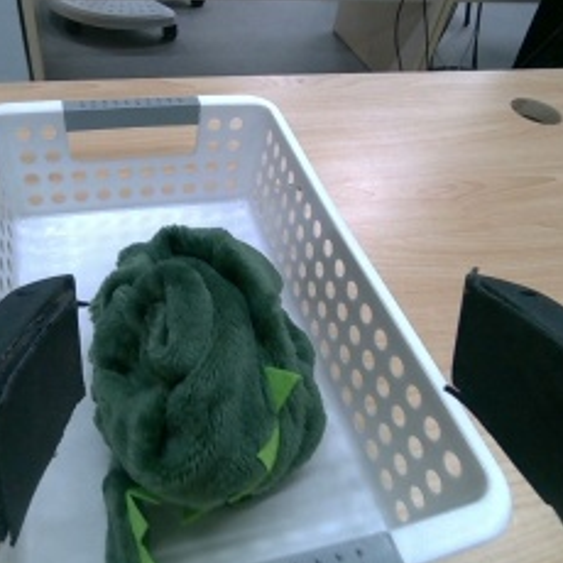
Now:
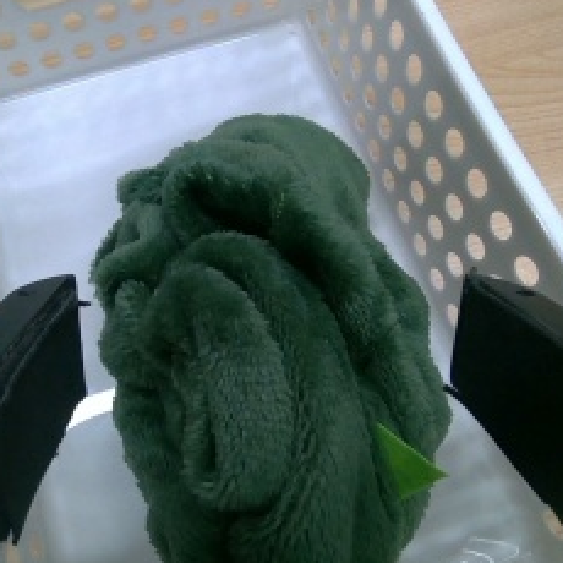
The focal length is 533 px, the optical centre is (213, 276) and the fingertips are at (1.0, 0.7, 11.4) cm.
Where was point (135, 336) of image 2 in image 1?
[123, 309]
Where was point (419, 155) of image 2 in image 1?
[321, 281]
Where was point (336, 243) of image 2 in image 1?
[249, 266]
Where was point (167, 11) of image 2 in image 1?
[163, 179]
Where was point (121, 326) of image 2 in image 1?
[113, 308]
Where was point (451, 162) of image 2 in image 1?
[337, 280]
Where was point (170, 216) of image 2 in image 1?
[153, 253]
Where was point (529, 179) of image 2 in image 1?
[384, 291]
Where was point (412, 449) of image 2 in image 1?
[285, 373]
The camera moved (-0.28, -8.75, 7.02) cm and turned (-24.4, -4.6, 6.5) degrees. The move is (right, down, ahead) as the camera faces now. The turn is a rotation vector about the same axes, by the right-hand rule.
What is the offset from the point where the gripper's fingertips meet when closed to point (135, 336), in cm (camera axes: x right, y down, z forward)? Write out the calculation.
Match in image 1: (123, 309)
Lens distortion: small
Without the rotation = (123, 309) rotated by (24.4, 4.6, -6.5) degrees = (154, 83)
Disparity in y = 83 - 336 = -253 px
Pixels from centre = 83 - 276 = -193 px
Depth = (focal length * move down - pixels from centre * move ahead) / disparity = (533 * (-8.75) - (-193) * 7.02) / (-253) = (-4663.75 - (-1354.86)) / (-253) = -3308.89 / (-253) = 13.1 cm
Right of the camera = (x - centre x) * depth / focal length = (135 - 213) * 13.1 / 533 = -1.9 cm
Down from the camera = (y - centre y) * depth / focal length = (336 - 276) * 13.1 / 533 = 1.5 cm
From the fingertips = (right, down, depth) - fingertips = (-1.9, 1.5, 13.1) - (1.0, 0.7, 11.4) = (-2.9, 0.8, 1.7) cm
Would the fingertips close on that exact spot? maybe
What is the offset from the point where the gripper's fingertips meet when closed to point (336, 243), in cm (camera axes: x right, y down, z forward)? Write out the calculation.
Match in image 1: (249, 266)
Lens distortion: small
Without the rotation = (249, 266) rotated by (24.4, 4.6, -6.5) degrees = (284, 14)
Disparity in y = 14 - 243 = -229 px
Pixels from centre = 14 - 276 = -262 px
Depth = (focal length * move down - pixels from centre * move ahead) / disparity = (533 * (-8.75) - (-262) * 7.02) / (-229) = (-4663.75 - (-1839.24)) / (-229) = -2824.51 / (-229) = 12.3 cm
Right of the camera = (x - centre x) * depth / focal length = (336 - 213) * 12.3 / 533 = 2.8 cm
Down from the camera = (y - centre y) * depth / focal length = (243 - 276) * 12.3 / 533 = -0.8 cm
From the fingertips = (right, down, depth) - fingertips = (2.8, -0.8, 12.3) - (1.0, 0.7, 11.4) = (1.8, -1.5, 0.9) cm
Would the fingertips close on that exact spot? maybe
